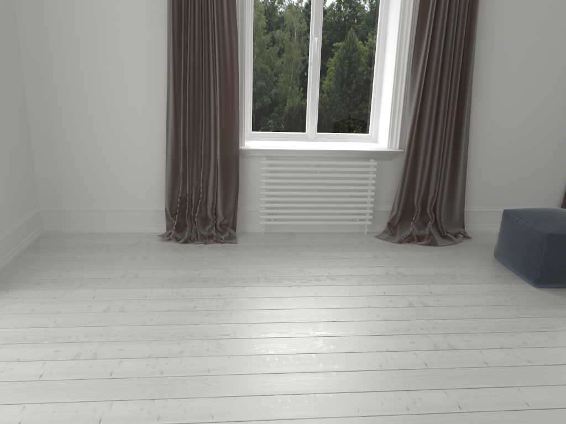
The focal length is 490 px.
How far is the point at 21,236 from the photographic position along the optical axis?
11.0 ft

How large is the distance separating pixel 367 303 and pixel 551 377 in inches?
37.9

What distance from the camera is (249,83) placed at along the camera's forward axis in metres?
3.88

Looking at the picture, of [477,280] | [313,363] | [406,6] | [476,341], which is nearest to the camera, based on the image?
[313,363]

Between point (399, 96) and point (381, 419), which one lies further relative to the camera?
point (399, 96)

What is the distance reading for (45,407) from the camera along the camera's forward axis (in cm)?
187

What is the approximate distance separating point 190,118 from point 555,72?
9.12ft

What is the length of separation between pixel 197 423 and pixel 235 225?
2021 millimetres

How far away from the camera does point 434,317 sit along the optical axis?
8.69 feet

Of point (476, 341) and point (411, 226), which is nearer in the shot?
point (476, 341)

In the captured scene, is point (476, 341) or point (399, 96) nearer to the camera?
point (476, 341)

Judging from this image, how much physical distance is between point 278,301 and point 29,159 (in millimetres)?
2133

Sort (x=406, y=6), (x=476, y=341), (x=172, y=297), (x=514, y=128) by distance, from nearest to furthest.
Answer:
1. (x=476, y=341)
2. (x=172, y=297)
3. (x=406, y=6)
4. (x=514, y=128)

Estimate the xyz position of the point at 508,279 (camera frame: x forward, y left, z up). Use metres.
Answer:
(3.16, -1.45, -0.43)

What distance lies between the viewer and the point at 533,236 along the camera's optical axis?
302cm

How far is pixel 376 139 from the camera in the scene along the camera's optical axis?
4.11m

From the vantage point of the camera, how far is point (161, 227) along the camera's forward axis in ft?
12.5

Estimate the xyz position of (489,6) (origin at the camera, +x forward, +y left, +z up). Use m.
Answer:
(3.56, -1.50, 1.50)

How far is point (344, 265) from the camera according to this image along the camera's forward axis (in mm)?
3299

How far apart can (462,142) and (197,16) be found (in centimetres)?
213

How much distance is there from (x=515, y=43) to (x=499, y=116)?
540 mm

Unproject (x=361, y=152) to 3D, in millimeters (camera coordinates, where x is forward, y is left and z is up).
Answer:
(3733, -596, 452)

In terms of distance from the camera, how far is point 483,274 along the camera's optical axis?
10.6 feet
